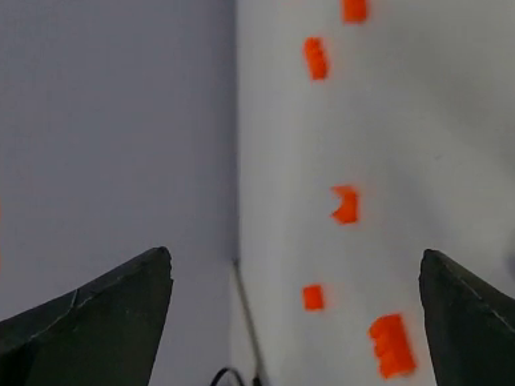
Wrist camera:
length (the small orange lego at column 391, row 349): 2.5 centimetres
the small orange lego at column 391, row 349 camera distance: 21.7 centimetres
